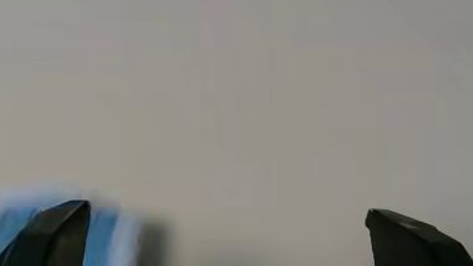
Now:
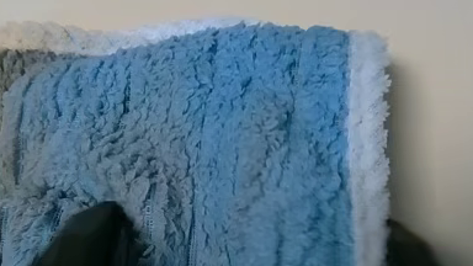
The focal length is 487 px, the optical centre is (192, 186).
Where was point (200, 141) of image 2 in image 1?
out of view
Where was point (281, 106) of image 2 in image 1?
out of view
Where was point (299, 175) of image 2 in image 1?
out of view
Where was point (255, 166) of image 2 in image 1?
out of view
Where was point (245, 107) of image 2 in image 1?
out of view
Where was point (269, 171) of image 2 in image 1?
out of view
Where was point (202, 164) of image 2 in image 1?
out of view
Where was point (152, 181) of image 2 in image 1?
out of view
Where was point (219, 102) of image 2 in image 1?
out of view
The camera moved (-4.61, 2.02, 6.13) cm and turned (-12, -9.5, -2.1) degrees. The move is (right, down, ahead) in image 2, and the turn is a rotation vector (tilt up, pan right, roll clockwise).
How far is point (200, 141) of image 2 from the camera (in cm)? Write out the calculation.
Same point in image 1: out of view, so can't triangulate
Depth by eye ≈ 11.1 cm
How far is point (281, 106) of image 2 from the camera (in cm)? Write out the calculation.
Same point in image 1: out of view, so can't triangulate
Depth by eye ≈ 10.9 cm
